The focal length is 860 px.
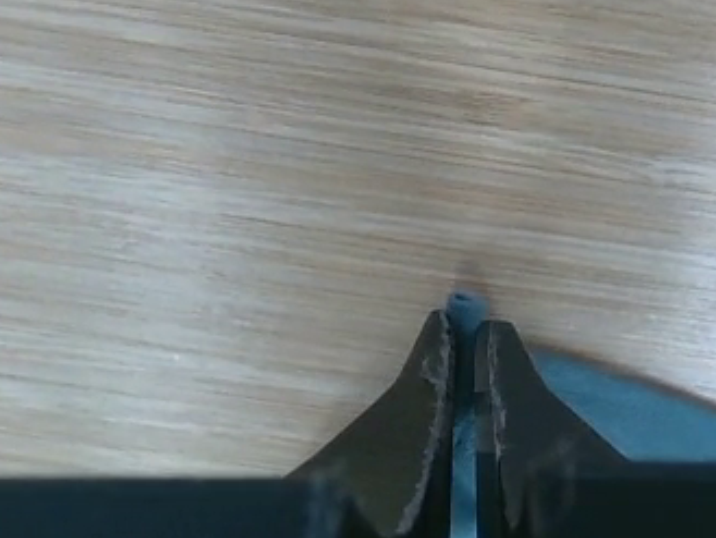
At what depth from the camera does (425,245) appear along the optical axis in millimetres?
153

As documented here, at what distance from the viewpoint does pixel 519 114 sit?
0.467 feet

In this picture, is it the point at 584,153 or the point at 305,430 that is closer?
the point at 584,153

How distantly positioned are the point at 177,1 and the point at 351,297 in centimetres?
5.9

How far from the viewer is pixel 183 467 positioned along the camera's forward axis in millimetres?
176

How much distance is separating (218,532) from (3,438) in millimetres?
160

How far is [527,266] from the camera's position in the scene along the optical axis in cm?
15.1

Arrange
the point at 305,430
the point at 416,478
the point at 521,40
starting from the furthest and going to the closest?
the point at 305,430 > the point at 521,40 > the point at 416,478

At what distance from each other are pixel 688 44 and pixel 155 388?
0.380 feet

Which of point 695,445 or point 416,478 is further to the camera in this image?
point 695,445

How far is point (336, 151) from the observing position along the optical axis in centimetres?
15.0

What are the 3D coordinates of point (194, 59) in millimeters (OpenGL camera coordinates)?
(-27, 35, -148)

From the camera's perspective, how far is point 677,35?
0.439ft

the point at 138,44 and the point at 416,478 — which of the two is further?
the point at 138,44

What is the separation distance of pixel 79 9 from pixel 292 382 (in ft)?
0.25

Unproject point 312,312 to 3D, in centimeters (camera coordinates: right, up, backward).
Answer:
(-0.8, -0.8, -16.1)

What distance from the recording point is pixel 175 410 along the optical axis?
17.2cm

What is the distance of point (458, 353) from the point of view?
0.12 m

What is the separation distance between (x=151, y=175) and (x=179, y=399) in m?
0.04

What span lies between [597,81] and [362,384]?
0.07 metres

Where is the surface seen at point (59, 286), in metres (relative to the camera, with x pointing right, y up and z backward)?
(-0.054, -0.003, -0.166)

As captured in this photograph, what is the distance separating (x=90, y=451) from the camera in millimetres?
178

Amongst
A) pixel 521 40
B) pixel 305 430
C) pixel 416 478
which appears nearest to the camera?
pixel 416 478
